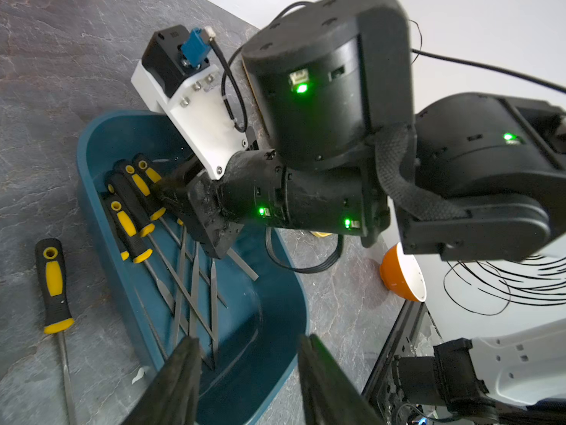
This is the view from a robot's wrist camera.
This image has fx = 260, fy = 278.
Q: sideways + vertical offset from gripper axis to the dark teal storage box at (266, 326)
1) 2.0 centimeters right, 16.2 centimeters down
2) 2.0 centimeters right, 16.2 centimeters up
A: 1) 2.0 centimeters right, 16.2 centimeters down
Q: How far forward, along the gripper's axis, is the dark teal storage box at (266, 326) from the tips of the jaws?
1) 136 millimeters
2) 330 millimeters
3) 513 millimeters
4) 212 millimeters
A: 1) 136 millimeters
